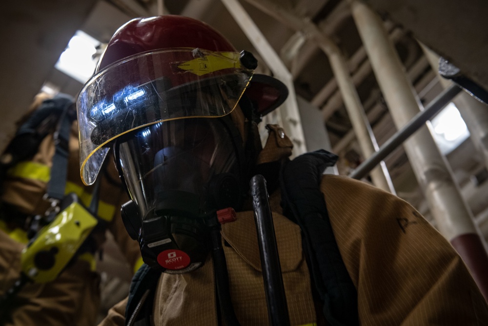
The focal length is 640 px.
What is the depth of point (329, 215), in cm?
86.2
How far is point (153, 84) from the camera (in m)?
0.949
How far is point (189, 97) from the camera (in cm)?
94.2
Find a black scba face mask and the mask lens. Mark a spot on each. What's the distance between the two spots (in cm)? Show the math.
Black scba face mask: pixel (178, 186), depth ≈ 89.1 cm
Mask lens: pixel (177, 162), depth ≈ 90.8 cm
Offset in the image plane ≈ 3.4 cm
Depth offset = 90.8 - 89.1 = 1.7 cm
Total distance = √(offset in the image plane² + depth offset²) = √(3.4² + 1.7²) = 3.8 cm
